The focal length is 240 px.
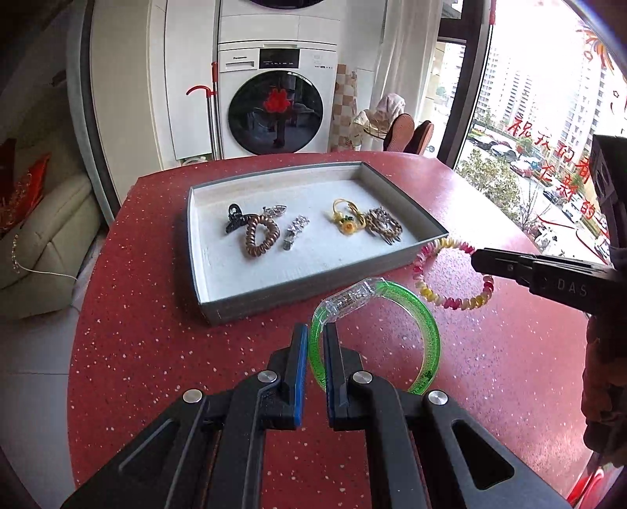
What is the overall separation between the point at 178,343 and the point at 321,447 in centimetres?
14.9

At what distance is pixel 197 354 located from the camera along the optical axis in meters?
0.182

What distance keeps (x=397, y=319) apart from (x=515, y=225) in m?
0.414

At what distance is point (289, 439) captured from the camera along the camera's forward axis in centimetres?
14.4

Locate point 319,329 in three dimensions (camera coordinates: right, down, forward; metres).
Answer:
(0.001, 0.031, 0.121)

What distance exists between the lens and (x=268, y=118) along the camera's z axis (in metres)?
1.040

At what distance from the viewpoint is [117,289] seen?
21.3 cm

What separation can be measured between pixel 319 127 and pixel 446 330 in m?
1.286

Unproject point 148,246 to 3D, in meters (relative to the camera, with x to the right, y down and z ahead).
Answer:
(-0.222, -0.028, 0.263)

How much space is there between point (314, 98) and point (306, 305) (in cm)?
121.7

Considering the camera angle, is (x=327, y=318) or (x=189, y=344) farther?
(x=189, y=344)

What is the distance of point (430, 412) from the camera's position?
59mm

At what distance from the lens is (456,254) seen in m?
0.300

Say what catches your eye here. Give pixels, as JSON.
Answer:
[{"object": "green bangle", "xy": [425, 333]}]

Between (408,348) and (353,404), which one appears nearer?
(353,404)

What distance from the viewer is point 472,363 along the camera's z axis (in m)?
0.192

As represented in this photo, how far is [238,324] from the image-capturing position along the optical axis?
206mm

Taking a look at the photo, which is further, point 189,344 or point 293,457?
point 189,344
